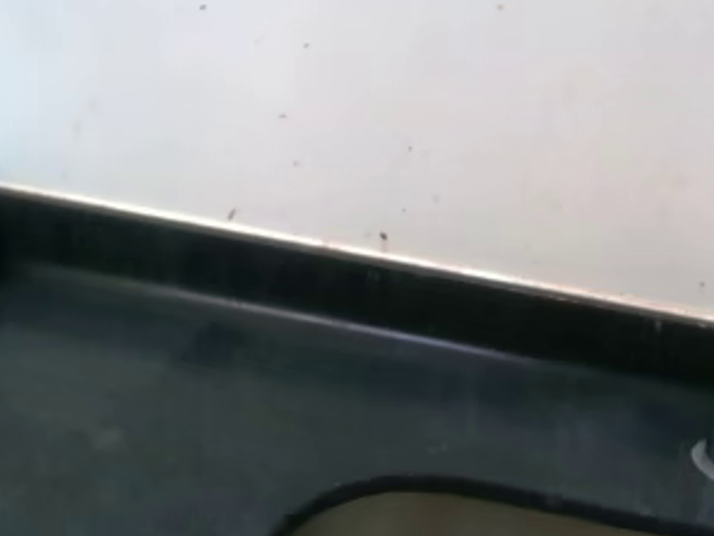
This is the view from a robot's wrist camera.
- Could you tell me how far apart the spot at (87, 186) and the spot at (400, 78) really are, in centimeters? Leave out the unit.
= 21.8
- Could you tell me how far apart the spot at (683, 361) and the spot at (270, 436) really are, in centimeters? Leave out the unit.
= 26.0
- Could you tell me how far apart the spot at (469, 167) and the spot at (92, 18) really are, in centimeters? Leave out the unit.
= 24.2
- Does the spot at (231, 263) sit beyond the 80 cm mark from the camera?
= No.
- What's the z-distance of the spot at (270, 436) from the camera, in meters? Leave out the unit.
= 0.394
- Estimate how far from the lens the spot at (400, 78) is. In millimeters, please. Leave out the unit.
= 472
